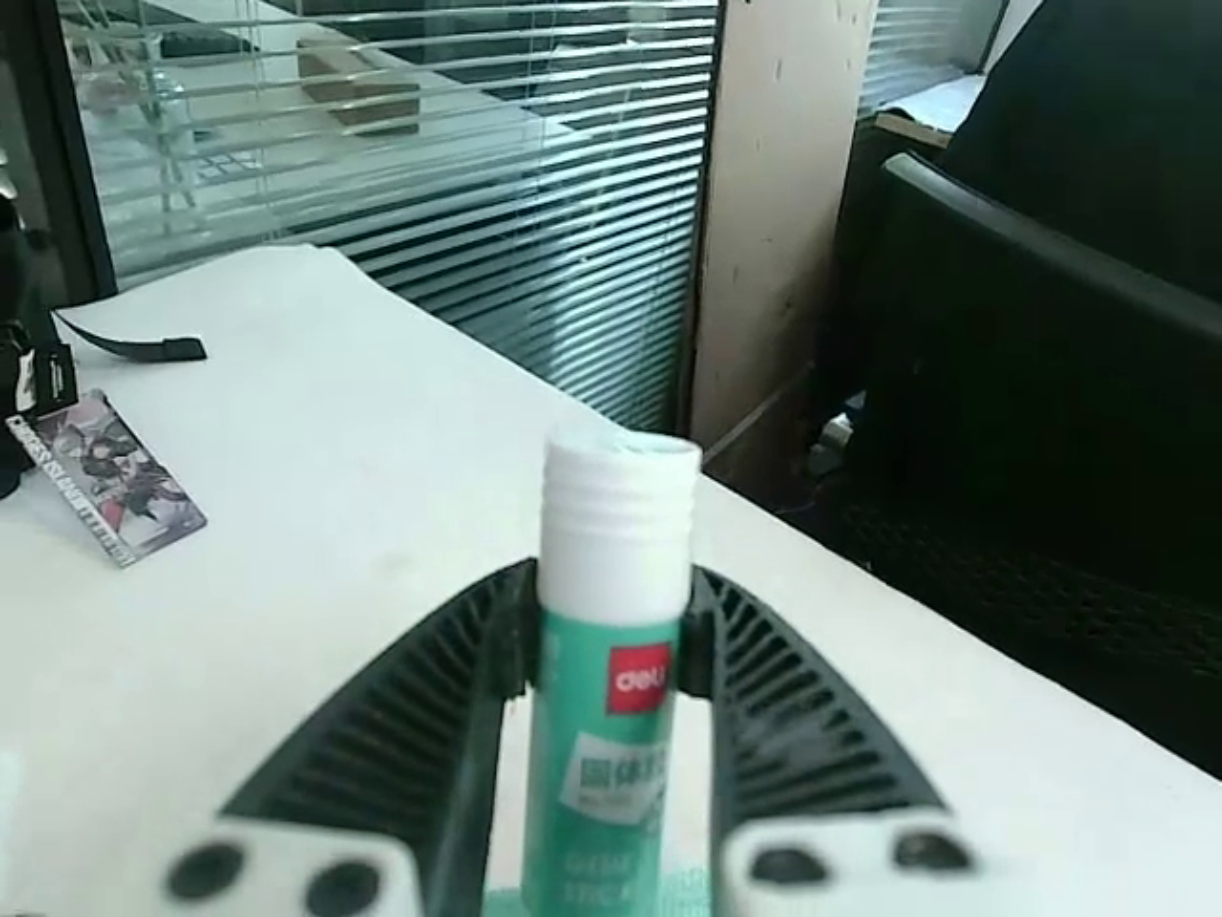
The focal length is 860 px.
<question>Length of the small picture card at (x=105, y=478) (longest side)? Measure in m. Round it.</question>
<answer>0.09 m.</answer>
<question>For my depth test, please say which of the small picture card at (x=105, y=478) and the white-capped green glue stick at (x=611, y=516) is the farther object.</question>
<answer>The small picture card.</answer>
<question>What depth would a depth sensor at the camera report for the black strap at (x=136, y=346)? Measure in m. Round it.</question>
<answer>0.55 m.</answer>
